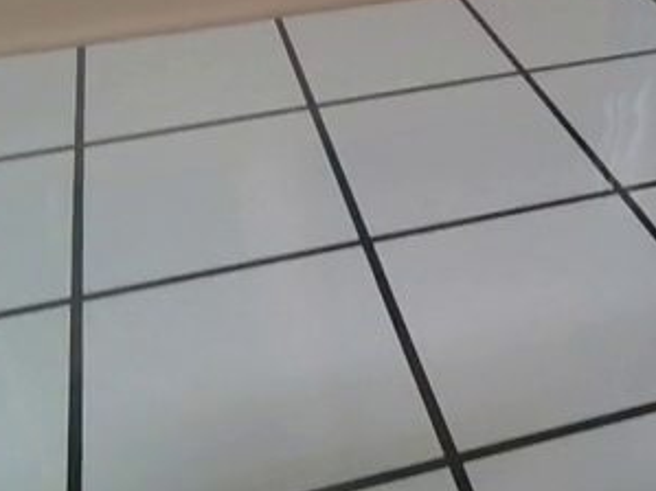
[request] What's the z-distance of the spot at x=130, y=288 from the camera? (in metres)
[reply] 0.301
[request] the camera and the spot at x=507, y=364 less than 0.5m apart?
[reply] yes
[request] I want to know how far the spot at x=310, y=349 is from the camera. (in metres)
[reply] 0.271
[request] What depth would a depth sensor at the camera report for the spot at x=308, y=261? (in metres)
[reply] 0.304
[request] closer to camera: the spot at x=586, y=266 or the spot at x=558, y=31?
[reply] spot at x=586, y=266
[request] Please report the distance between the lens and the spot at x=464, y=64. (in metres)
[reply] 0.408
